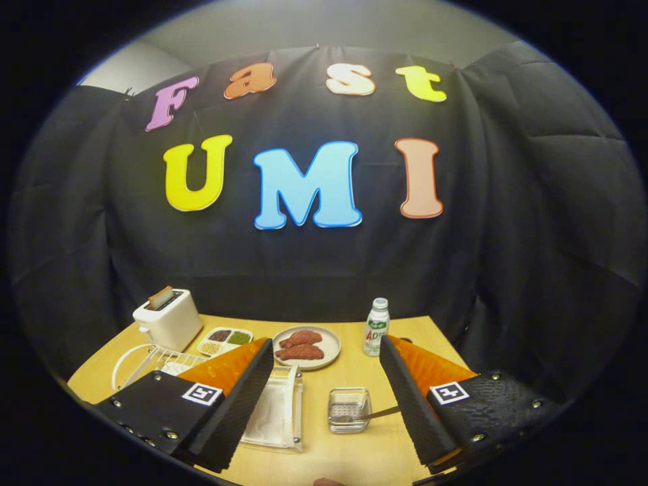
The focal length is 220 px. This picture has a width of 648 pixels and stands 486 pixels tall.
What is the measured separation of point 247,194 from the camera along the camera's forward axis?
67.0 centimetres

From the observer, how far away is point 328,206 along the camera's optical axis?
2.171ft

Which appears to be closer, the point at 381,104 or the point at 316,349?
the point at 316,349

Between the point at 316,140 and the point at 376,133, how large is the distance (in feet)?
0.630

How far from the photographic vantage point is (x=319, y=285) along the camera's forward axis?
0.703m

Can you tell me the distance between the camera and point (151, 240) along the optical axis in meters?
0.681

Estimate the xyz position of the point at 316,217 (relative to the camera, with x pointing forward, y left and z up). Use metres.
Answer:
(0.669, 0.022, 0.088)

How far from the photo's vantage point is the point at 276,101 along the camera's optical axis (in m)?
0.613

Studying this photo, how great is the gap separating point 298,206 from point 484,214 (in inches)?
26.17

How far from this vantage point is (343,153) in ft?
2.078

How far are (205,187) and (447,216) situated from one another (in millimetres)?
829

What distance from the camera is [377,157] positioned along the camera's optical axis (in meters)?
0.631

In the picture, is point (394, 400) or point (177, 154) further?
point (177, 154)

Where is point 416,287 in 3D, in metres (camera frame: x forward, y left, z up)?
(0.701, -0.319, -0.173)

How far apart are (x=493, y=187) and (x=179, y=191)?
1144 millimetres

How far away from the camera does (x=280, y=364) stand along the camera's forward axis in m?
0.483

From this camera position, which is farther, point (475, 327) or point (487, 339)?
point (475, 327)
